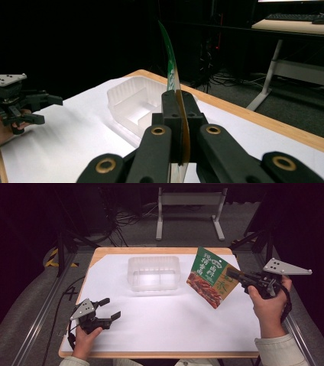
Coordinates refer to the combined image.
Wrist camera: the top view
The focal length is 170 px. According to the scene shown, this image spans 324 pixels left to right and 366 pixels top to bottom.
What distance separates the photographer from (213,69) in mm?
2107

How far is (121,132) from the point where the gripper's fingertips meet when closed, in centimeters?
37.9

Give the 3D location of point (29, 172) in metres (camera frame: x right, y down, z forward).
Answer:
(-0.293, 0.181, 0.365)

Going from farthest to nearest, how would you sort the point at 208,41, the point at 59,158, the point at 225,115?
1. the point at 208,41
2. the point at 225,115
3. the point at 59,158

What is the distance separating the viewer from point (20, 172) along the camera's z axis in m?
0.37

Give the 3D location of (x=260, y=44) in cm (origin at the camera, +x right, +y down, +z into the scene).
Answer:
(111.5, -53.0, 186.8)

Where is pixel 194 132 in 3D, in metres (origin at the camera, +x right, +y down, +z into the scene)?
(0.015, 0.019, 0.078)

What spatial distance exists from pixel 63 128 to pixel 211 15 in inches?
75.74

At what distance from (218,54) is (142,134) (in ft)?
6.46

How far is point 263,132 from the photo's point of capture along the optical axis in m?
0.42

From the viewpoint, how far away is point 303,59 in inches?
59.44

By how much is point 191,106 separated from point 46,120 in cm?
57.0

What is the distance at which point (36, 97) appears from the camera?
0.42 meters

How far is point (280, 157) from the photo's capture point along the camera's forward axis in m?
0.05

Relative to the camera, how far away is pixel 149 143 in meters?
0.06

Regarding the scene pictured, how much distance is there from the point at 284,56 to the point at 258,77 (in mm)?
446

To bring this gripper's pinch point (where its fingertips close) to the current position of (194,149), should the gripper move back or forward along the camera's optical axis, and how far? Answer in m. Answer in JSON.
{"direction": "back", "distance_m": 0.034}

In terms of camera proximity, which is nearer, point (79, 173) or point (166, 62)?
point (79, 173)

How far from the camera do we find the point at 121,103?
0.47 m

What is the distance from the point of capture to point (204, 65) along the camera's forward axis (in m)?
1.92

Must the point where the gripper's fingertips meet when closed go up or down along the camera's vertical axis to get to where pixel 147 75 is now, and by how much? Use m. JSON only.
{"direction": "up", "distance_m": 0.082}

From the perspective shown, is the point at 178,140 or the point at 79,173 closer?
the point at 178,140

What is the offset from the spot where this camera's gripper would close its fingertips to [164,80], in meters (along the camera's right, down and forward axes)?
(0.004, -0.054, 0.608)

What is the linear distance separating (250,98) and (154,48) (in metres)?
1.09

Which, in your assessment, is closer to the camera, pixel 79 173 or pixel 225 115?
pixel 79 173

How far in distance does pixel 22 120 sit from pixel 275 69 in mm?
1800

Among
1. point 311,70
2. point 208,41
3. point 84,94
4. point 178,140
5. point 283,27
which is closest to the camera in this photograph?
point 178,140
